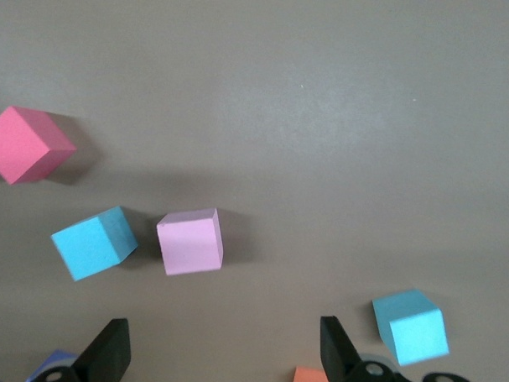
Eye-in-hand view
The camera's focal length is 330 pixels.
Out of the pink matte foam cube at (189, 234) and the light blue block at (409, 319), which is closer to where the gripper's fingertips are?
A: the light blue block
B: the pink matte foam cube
B

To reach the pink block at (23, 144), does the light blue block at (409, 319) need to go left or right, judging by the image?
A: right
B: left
B

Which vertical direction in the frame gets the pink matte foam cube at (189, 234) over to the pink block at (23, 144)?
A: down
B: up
B

